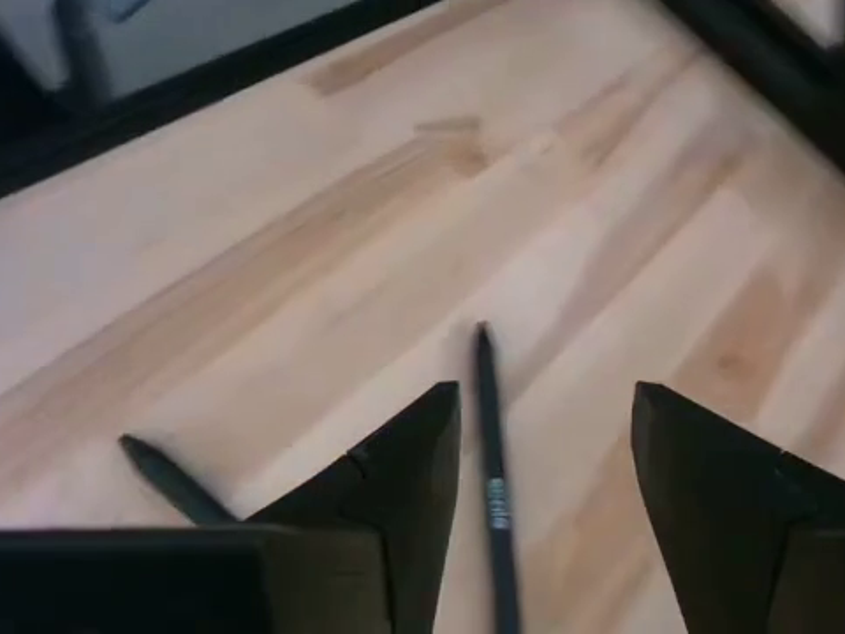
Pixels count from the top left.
Q: Report the distance the black pen seen at [499, 513] lies ahead of the fingertips along the gripper's heading.
A) 3 in
B) 2 in
A: A
Q: how far should the hand go to the side and up or down to be in front of the black pen seen at [499, 513]
A) 0 in left and 3 in up
B) 0 in left and 3 in down
A: B
